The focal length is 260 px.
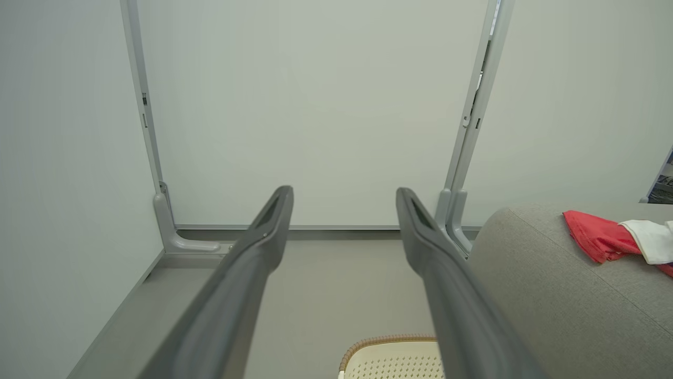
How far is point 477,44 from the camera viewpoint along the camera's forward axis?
2.518 feet

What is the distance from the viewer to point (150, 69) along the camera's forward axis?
0.679 m

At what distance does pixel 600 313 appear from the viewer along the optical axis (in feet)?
1.252

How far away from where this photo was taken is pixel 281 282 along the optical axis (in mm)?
786

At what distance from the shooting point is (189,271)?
795mm

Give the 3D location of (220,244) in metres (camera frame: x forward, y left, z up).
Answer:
(0.807, 0.366, -0.197)

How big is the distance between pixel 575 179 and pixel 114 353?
157.4 centimetres

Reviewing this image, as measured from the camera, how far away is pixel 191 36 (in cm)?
66.3

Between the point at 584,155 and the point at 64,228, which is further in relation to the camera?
the point at 584,155

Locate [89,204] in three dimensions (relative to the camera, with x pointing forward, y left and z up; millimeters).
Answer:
(473, 472, -43)

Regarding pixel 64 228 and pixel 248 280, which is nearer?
pixel 248 280

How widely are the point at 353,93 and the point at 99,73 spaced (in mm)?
596

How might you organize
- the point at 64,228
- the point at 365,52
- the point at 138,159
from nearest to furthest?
1. the point at 64,228
2. the point at 138,159
3. the point at 365,52

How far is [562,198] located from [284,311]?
3.747ft

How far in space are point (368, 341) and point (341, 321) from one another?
23.2cm

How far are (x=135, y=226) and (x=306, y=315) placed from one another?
0.489 m

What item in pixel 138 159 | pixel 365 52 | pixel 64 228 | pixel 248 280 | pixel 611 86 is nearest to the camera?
pixel 248 280

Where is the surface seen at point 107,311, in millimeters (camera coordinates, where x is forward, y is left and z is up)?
(521, 486, -275)

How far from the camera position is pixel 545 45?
30.83 inches

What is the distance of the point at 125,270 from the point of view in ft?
1.913

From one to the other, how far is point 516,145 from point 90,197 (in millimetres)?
1204

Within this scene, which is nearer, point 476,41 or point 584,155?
point 476,41

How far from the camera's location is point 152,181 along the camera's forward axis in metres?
0.684
